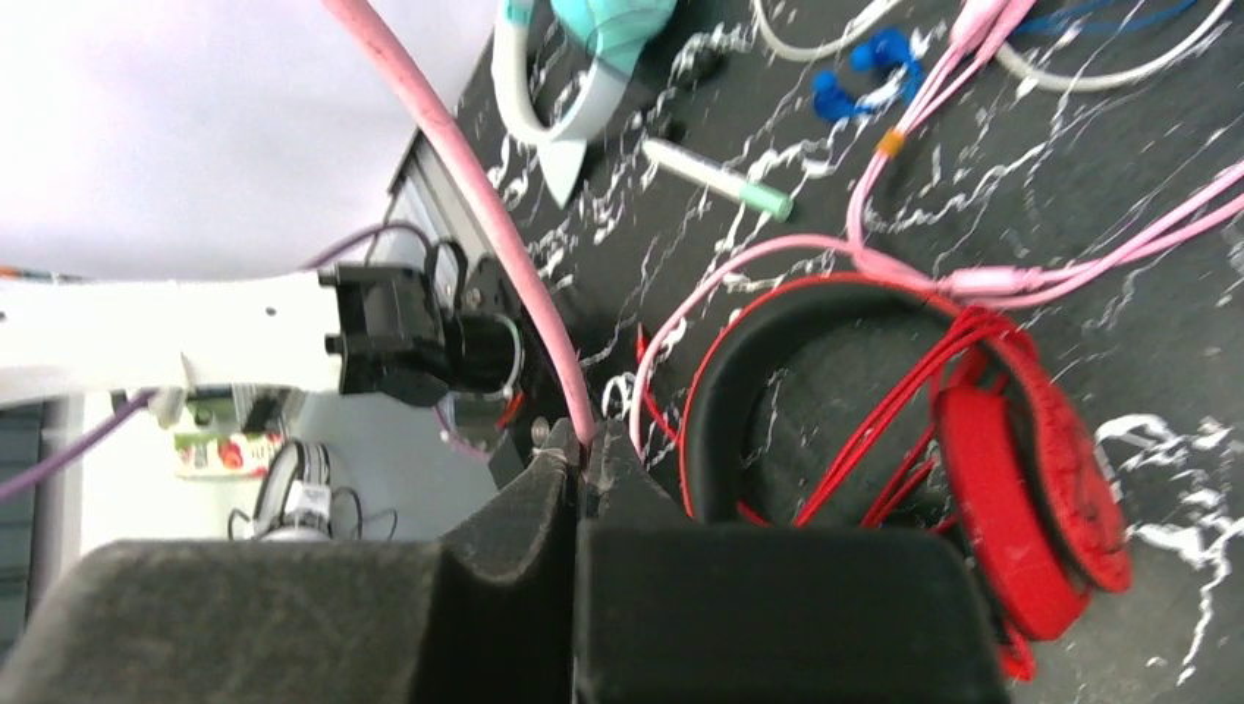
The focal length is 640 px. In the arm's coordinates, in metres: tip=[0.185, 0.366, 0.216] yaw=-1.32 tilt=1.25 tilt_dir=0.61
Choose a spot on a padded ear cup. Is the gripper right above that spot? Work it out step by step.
Padded ear cup: pixel (1043, 602)
Going straight down, the gripper lands at: (850, 457)
Gap right in the image ≈ 0.057 m
Gap up in the image ≈ -0.047 m
Image right, in the arm's axes = (cos(yaw), sin(yaw)) = (cos(-1.32), sin(-1.32)) = (0.248, -0.969)
Image up, in the arm's axes = (-sin(yaw), cos(yaw)) = (0.969, 0.248)
Move = gap right × image right + gap up × image up = 0.057 × (0.248, -0.969) + (-0.047) × (0.969, 0.248) = (-0.031, -0.067) m
New position = tip + move = (0.185, 0.366) + (-0.031, -0.067) = (0.154, 0.299) m
Length of the move = √((-0.031)² + (-0.067)²) = 0.074 m
Lined up (within 0.02 m)? 0.074 ≥ 0.02, so no
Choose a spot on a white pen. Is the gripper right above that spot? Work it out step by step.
White pen: pixel (671, 157)
Going straight down, the gripper lands at: (850, 457)
Gap right in the image ≈ -0.124 m
Gap up in the image ≈ 0.195 m
Image right, in the arm's axes = (cos(yaw), sin(yaw)) = (cos(-1.32), sin(-1.32)) = (0.248, -0.969)
Image up, in the arm's axes = (-sin(yaw), cos(yaw)) = (0.969, 0.248)
Move = gap right × image right + gap up × image up = -0.124 × (0.248, -0.969) + 0.195 × (0.969, 0.248) = (0.158, 0.169) m
New position = tip + move = (0.185, 0.366) + (0.158, 0.169) = (0.343, 0.535) m
Length of the move = √(0.158² + 0.169²) = 0.231 m
Lined up (within 0.02 m)? 0.231 ≥ 0.02, so no
